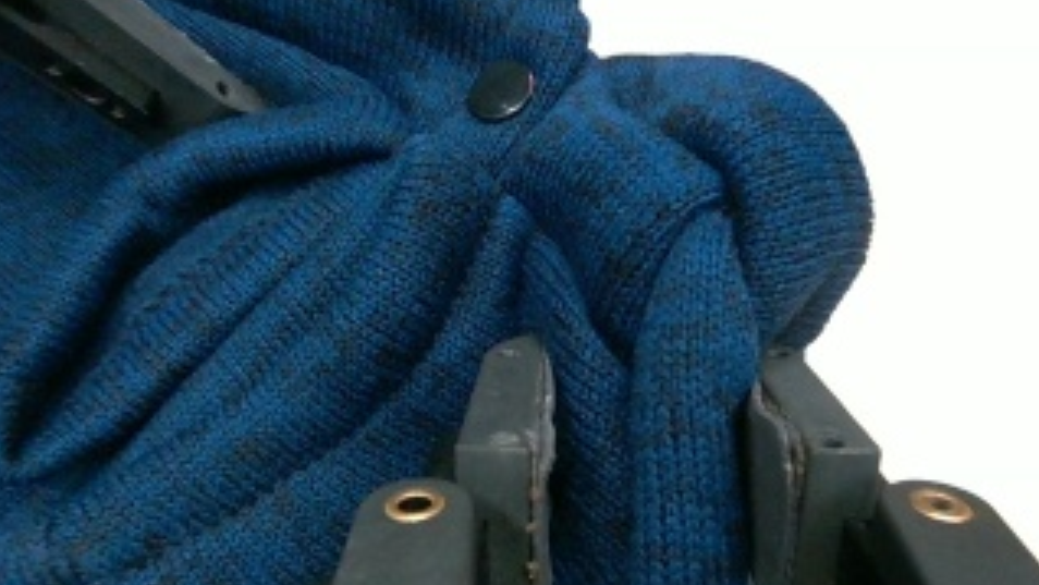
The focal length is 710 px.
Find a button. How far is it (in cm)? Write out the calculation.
Position in the image: (498, 93)
Endpoints: (476, 116), (527, 65)
Apparent size = sqrt((527 - 476)**2 + (116 - 65)**2) = 72 px
True size ~ 1.1 cm
Depth = focal length * true size / apparent size = 710 * 1.1 / 72 = 10.8 cm
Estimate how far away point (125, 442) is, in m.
0.102
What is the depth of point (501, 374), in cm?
8.8
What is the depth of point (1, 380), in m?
0.103
